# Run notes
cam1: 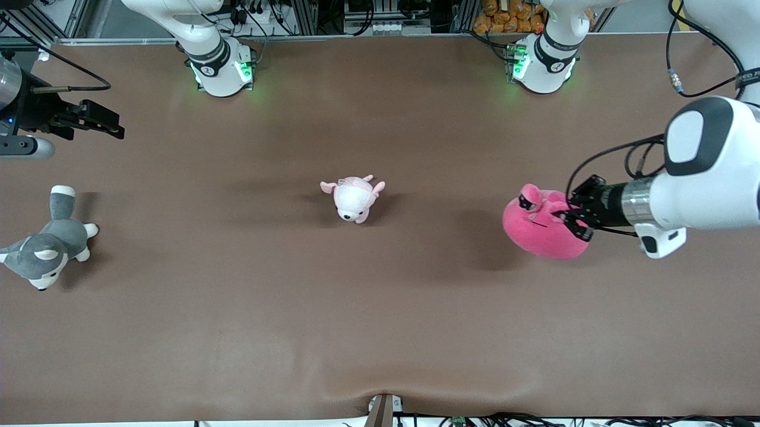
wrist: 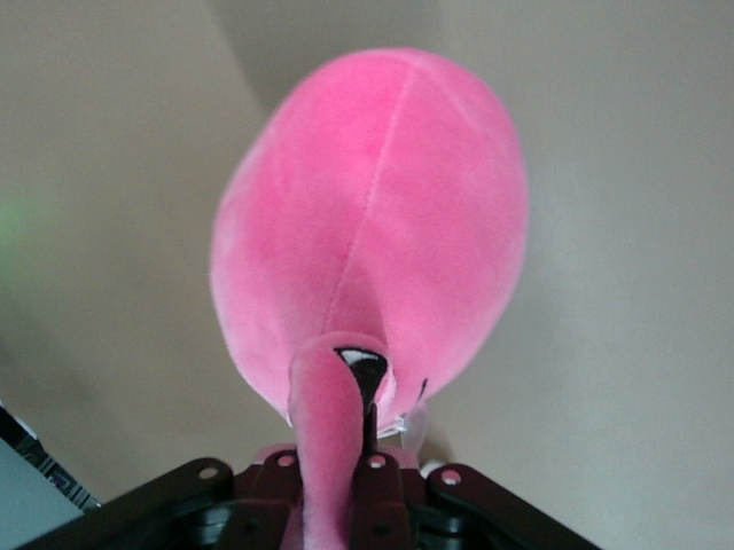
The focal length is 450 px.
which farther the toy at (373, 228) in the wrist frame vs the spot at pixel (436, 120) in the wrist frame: The spot at pixel (436, 120) in the wrist frame
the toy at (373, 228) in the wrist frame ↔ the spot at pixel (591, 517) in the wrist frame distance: 62.8 cm
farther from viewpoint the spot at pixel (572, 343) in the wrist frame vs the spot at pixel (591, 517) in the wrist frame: The spot at pixel (591, 517) in the wrist frame
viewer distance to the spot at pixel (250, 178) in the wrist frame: 18.5 cm
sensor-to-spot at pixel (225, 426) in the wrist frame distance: 63.0 cm
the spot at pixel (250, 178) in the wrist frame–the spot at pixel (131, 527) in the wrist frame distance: 13.2 cm
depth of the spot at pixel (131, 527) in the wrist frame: 9.3 cm
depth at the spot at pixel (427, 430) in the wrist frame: 55.9 cm
